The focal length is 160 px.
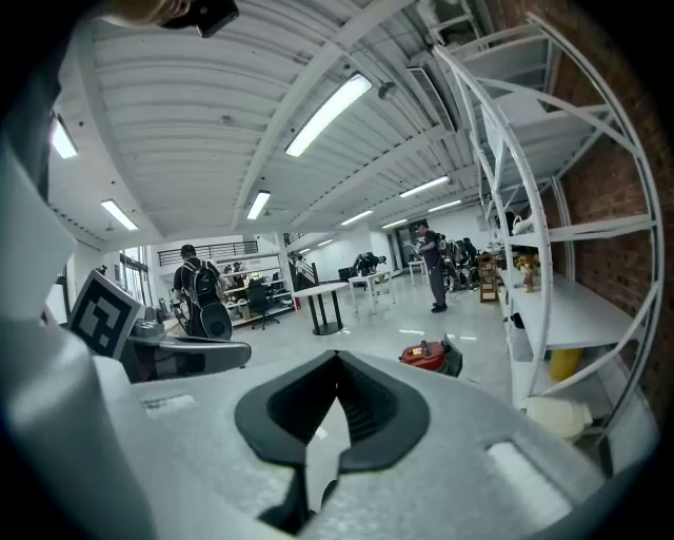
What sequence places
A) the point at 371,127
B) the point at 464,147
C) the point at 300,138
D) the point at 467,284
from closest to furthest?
the point at 300,138 → the point at 371,127 → the point at 464,147 → the point at 467,284

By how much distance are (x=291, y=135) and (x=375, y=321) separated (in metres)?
3.115

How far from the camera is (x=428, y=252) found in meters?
2.387

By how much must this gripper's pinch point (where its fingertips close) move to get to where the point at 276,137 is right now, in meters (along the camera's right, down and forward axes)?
(-0.718, -1.629, 1.366)

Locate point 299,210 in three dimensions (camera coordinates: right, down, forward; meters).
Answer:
(-1.098, -1.748, 4.284)

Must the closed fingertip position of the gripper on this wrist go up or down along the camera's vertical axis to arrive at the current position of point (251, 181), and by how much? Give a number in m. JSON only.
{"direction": "up", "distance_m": 1.503}

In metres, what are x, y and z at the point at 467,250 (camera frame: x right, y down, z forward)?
(3.726, -0.625, 3.863)

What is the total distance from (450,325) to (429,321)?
1.155ft

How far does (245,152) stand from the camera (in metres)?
1.739

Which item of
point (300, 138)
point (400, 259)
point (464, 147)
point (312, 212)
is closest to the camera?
point (300, 138)

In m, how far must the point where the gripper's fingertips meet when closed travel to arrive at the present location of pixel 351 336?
2.342

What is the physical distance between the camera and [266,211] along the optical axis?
3.238 metres

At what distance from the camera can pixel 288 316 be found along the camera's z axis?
4001 mm

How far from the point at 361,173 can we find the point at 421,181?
79.22 inches

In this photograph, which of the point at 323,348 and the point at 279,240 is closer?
the point at 323,348

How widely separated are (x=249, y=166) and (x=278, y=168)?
0.491 m

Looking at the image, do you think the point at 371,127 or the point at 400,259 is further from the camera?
the point at 400,259

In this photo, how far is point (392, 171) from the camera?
3.101 m

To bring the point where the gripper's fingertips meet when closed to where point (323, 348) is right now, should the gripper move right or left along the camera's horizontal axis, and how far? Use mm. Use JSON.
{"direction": "left", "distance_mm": 190}

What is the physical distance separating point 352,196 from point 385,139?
6.806ft

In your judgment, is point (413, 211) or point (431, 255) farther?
point (413, 211)

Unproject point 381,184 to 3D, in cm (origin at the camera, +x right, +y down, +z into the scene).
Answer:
(109.3, -221.7, 364.5)

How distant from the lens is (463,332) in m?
1.539

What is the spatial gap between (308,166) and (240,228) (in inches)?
114.94

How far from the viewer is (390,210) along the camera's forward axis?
4784mm

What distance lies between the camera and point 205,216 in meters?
3.023

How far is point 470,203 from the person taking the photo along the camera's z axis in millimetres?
4156
